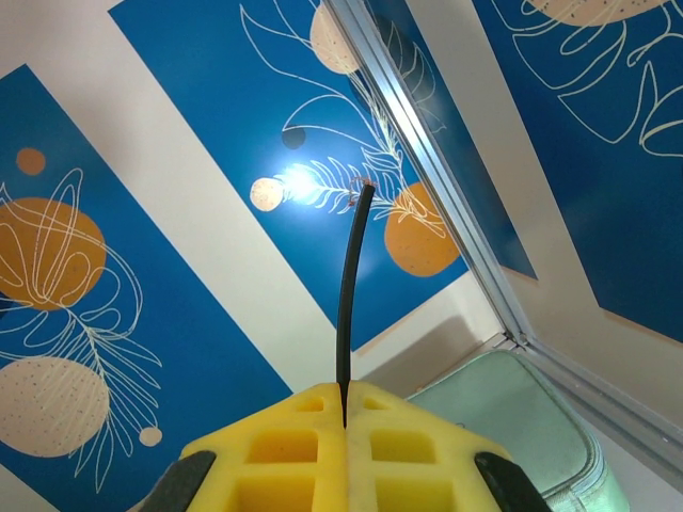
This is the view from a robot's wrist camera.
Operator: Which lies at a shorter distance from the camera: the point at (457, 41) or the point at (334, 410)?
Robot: point at (334, 410)
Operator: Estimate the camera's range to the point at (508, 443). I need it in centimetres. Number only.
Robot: 46.8
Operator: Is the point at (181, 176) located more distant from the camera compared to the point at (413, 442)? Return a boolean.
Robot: true
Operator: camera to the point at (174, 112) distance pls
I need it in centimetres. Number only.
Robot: 58.2
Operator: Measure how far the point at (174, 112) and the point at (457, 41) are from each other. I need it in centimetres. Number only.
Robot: 38.3
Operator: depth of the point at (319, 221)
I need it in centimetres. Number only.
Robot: 66.3
